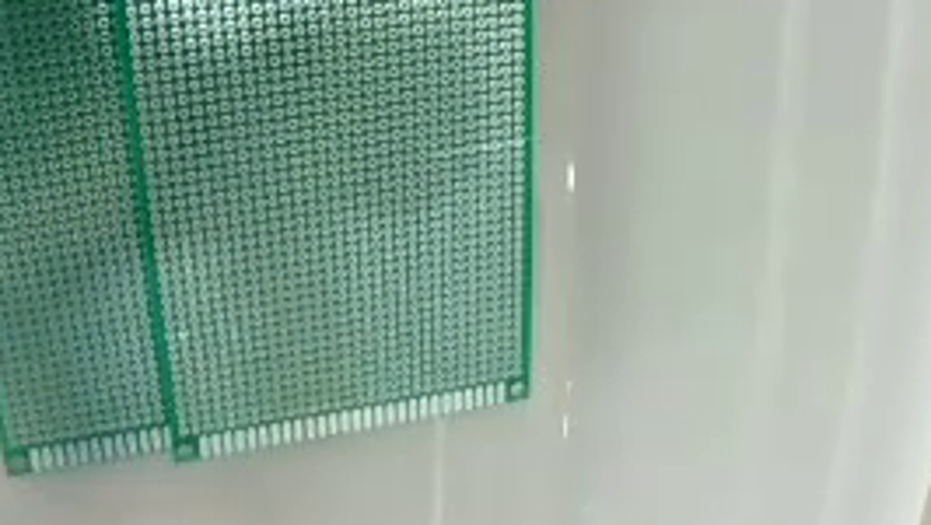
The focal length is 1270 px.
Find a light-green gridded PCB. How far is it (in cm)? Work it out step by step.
Position in the image: (320, 15)
Opposite edges: (134, 171), (531, 131)
Size in pixels = sqrt((531 - 134)**2 + (171 - 131)**2) = 399 px
Actual size ~ 8.1 cm
Depth = focal length * actual size / size in pixels = 1270 * 8.1 / 399 = 25.8 cm
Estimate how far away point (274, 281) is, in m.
0.258
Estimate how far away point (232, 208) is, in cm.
24.9
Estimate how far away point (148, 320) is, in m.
0.256
